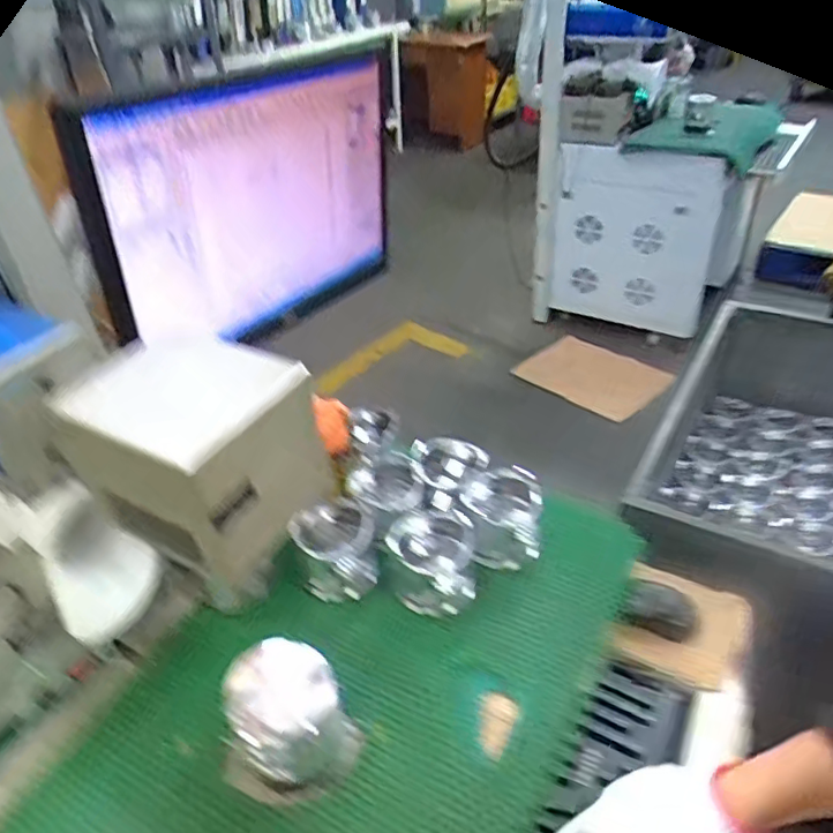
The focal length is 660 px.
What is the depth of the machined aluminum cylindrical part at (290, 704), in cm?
60.4
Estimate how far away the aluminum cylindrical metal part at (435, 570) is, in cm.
77.0
